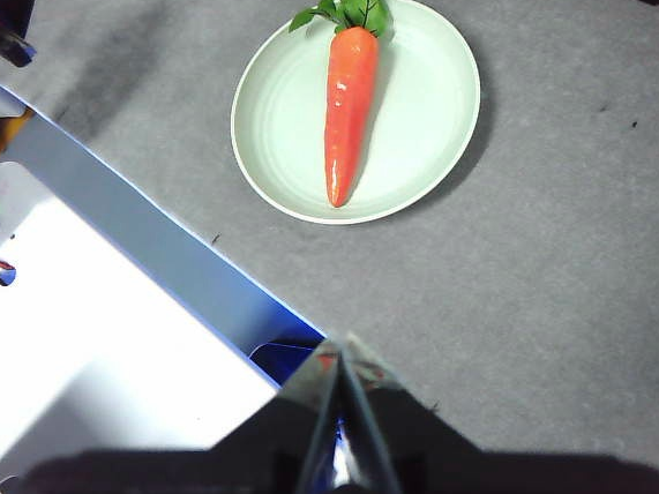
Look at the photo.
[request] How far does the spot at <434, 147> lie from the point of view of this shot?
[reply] 401mm
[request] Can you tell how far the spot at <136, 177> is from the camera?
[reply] 471mm
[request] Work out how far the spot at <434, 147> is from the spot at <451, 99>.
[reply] 41mm
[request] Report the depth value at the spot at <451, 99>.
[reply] 406mm
